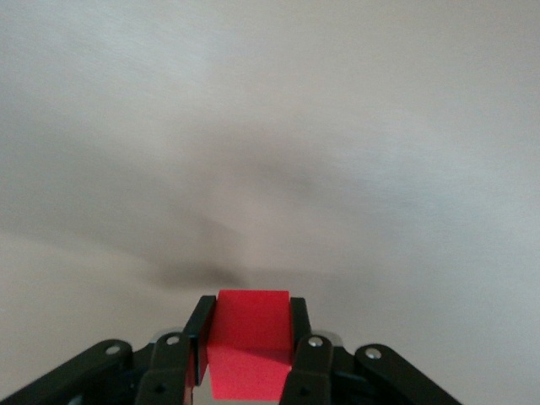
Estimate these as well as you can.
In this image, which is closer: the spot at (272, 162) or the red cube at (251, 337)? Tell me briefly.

The red cube at (251, 337) is in front.

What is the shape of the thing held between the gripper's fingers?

a cube or block

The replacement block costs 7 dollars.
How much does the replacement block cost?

The replacement block costs 7 dollars.

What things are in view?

a red block, black gripper fingers, a plain pale surface

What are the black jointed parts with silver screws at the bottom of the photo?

They are the fingers of a gripper.

